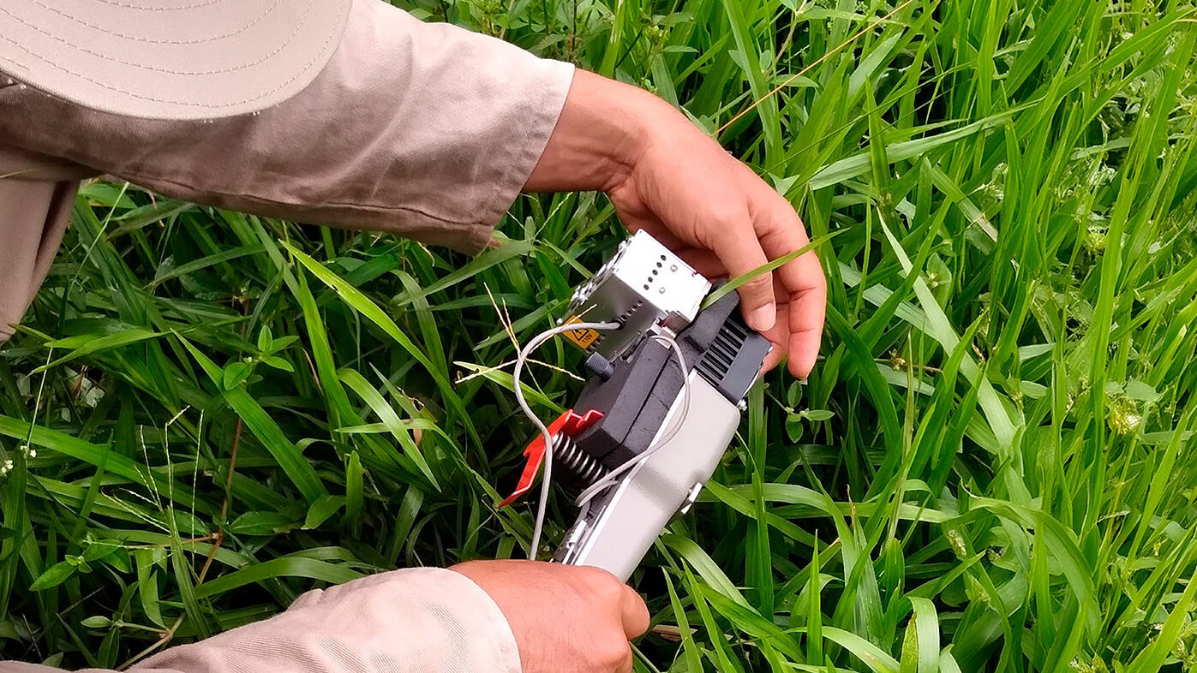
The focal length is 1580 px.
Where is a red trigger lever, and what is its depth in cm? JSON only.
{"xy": [537, 447], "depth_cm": 80.1}
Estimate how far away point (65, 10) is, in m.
0.646
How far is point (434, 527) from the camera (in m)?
0.923
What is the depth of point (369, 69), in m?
0.852
